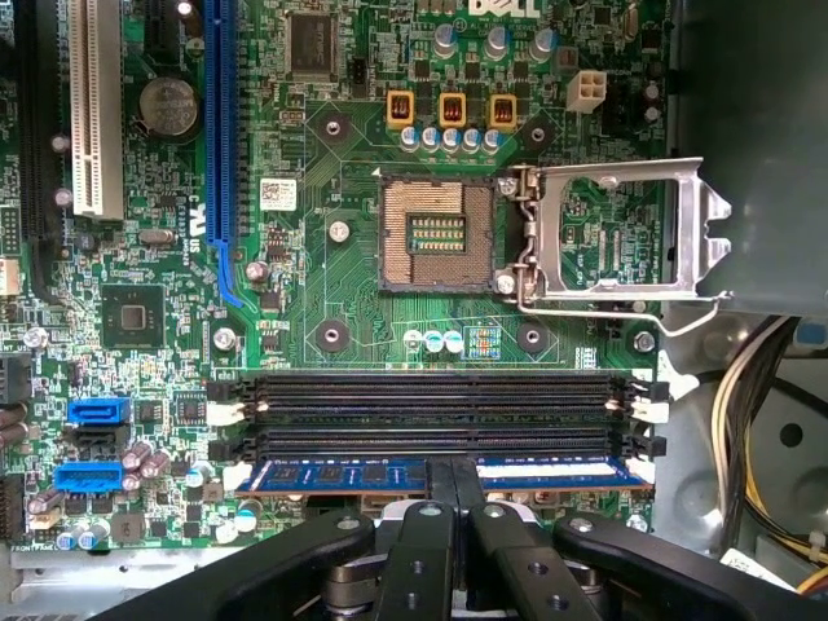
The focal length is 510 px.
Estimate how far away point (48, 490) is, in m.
0.186
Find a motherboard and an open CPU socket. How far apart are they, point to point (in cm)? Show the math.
Motherboard: at (349, 283), depth ≈ 18.9 cm
Open CPU socket: at (441, 232), depth ≈ 18.9 cm
Gap across the image ≈ 3.9 cm
Depth gap = 18.9 − 18.9 = 0.0 cm
Straight-line distance = √(gap across the image² + depth gap²) = √(3.9² + 0.0²) = 3.9 cm
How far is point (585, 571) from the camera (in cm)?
10.0
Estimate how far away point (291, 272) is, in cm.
18.8
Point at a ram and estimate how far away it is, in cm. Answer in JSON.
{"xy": [362, 474], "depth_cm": 17.6}
